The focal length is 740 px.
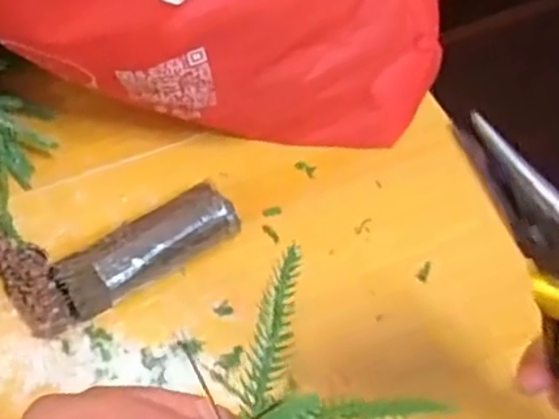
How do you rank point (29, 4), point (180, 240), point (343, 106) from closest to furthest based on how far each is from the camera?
1. point (29, 4)
2. point (180, 240)
3. point (343, 106)

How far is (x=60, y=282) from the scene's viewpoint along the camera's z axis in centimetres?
38.5

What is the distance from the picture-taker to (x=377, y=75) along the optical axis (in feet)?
1.581

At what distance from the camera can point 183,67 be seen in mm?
390

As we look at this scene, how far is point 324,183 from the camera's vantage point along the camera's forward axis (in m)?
0.481

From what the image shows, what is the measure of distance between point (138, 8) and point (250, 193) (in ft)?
0.522

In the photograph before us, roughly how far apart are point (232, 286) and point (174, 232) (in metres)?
0.049

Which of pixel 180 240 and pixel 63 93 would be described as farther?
pixel 63 93

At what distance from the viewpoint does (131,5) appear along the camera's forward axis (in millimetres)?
342

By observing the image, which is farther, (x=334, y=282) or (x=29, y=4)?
(x=334, y=282)

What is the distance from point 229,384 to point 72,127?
0.654 ft

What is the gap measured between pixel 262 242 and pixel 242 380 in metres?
0.090

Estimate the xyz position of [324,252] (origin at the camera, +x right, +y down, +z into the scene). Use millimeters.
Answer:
(26, 26, 461)

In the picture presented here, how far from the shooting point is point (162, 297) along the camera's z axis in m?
0.422

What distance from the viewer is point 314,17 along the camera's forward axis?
43.9 cm

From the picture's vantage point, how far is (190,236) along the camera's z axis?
1.363 feet

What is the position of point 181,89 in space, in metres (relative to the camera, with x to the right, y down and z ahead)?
(-0.055, -0.066, 0.408)

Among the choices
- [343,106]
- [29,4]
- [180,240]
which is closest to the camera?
[29,4]

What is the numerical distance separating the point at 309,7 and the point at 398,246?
0.152 metres

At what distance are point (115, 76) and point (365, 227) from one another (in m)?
0.181

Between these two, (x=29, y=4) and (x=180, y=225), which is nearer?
(x=29, y=4)

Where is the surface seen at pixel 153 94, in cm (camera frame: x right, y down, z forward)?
(-7.1, -6.4, 41.1)

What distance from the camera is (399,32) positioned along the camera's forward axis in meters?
0.475
